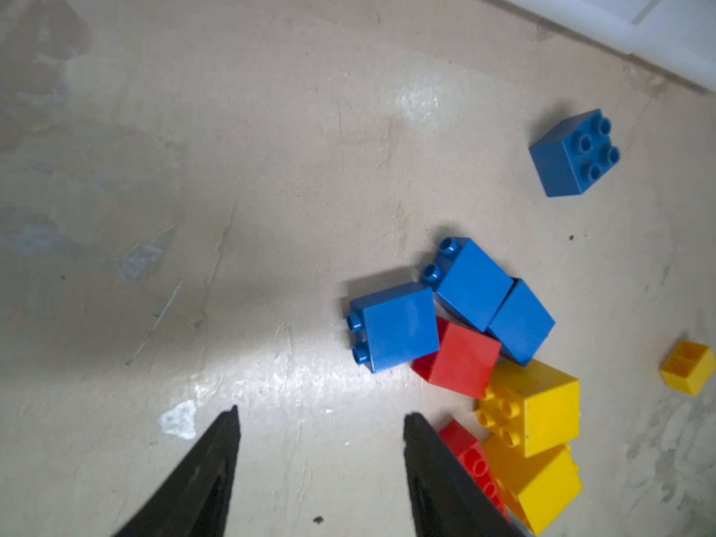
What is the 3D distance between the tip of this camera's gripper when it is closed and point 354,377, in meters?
0.068

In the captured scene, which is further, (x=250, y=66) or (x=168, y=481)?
(x=250, y=66)

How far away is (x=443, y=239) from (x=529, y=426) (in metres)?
0.099

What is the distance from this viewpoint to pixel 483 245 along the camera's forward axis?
0.183 meters

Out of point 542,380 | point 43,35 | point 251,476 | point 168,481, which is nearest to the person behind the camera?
point 168,481

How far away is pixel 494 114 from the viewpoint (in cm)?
17.6

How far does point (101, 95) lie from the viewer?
0.345 feet

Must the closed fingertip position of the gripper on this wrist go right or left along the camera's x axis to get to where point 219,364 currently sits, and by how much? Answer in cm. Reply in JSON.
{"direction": "left", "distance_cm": 5.3}

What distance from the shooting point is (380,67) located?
148 mm

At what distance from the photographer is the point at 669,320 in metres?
0.255

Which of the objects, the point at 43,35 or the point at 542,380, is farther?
the point at 542,380

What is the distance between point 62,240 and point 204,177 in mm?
59

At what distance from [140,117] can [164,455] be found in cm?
13.7

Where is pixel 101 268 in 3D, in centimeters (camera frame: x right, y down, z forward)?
(-10.5, 0.0, 11.2)

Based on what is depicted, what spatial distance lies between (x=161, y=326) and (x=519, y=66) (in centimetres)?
22.6

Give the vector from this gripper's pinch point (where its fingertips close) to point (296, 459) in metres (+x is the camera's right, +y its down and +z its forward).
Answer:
(-0.021, 0.043, 0.059)

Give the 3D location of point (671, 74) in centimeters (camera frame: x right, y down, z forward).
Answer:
(21.0, -12.3, 22.6)

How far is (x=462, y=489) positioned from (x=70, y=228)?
0.152 metres

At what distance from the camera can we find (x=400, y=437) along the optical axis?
17.7cm

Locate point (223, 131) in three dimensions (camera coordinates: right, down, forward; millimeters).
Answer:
(-59, -56, 124)

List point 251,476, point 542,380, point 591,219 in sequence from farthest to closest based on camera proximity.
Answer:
point 591,219 → point 542,380 → point 251,476

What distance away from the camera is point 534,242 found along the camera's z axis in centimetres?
19.7

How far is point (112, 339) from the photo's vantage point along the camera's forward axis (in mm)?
116

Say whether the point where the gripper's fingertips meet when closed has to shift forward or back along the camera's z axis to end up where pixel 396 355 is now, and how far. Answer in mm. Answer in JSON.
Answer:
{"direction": "forward", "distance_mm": 57}

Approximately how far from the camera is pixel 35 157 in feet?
0.326

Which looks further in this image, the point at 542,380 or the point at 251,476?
the point at 542,380

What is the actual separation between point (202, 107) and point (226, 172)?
0.026 m
